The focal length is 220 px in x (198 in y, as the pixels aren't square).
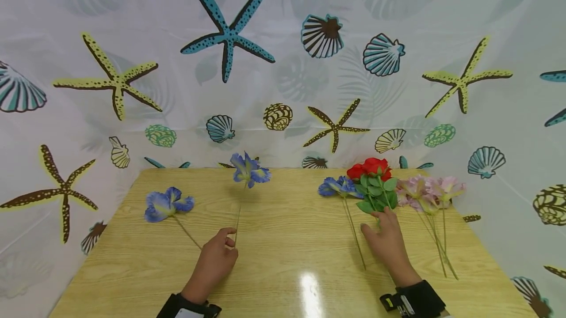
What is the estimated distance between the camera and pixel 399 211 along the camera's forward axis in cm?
65.4

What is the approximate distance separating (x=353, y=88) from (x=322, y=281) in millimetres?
516

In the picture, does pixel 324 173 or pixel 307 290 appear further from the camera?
pixel 324 173

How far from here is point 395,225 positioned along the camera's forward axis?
1.586 ft

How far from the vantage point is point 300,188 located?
713mm

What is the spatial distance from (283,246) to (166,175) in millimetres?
450

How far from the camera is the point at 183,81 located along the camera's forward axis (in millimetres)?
545

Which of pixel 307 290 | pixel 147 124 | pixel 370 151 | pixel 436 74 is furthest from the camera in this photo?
pixel 370 151

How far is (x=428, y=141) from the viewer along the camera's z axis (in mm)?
705

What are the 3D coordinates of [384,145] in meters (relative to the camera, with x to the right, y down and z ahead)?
(0.331, -0.047, 0.716)

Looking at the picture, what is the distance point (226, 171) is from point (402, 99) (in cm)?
58.4

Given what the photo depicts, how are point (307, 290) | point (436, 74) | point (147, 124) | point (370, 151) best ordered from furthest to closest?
1. point (370, 151)
2. point (147, 124)
3. point (436, 74)
4. point (307, 290)

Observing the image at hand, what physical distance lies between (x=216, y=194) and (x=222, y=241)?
0.243m

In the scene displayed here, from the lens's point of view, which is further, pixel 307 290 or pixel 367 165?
pixel 367 165

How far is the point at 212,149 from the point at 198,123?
0.109 meters

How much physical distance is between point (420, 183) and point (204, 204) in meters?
0.630

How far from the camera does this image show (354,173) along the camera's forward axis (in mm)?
717

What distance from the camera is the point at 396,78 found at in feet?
1.801

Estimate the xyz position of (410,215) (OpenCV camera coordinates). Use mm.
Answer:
(373, 183, 640)

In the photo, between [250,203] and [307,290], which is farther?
[250,203]

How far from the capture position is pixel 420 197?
0.653 m

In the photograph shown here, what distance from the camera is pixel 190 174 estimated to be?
0.730 m

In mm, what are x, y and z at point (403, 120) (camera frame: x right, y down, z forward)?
(353, -121, 643)
